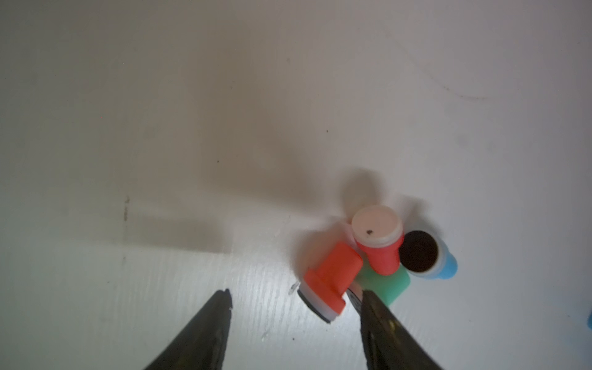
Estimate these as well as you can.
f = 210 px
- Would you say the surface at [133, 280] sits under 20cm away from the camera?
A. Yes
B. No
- A
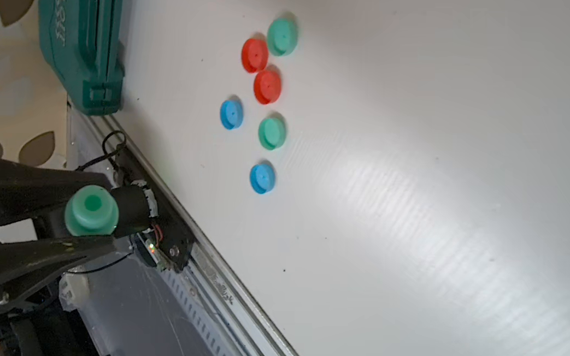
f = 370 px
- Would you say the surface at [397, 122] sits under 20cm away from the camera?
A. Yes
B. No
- B
